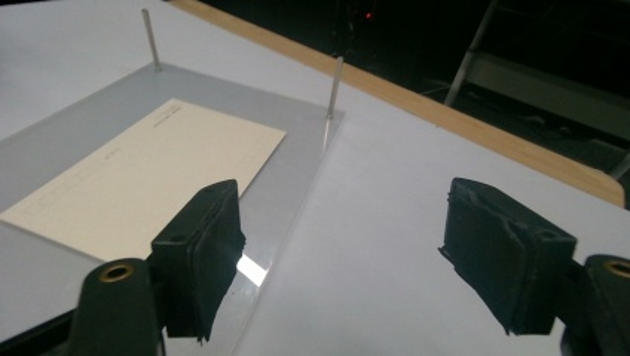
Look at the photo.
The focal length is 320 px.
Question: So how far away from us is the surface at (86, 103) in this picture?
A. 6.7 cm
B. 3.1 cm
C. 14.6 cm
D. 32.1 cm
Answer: D.

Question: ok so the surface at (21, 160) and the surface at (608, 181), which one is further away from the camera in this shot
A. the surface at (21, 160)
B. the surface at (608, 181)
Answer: B.

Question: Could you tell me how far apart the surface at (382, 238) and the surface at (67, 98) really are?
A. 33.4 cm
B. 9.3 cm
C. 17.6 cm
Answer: A.

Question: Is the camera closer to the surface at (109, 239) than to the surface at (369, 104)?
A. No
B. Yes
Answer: B.

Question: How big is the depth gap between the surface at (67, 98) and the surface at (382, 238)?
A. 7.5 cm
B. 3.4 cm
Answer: A.

